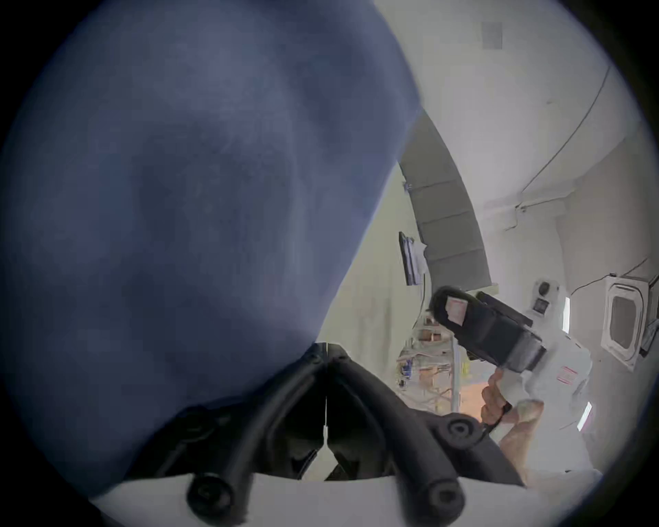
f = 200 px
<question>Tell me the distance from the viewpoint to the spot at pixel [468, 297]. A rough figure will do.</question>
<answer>Roughly 6in.</answer>
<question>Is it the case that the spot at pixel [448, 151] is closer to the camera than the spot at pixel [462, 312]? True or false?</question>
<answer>False.</answer>
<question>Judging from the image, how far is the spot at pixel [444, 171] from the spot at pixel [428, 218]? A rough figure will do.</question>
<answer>Roughly 10in.</answer>
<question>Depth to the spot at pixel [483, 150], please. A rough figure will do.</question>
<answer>Roughly 55in.</answer>
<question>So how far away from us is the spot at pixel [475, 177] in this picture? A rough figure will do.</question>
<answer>Roughly 81in.</answer>
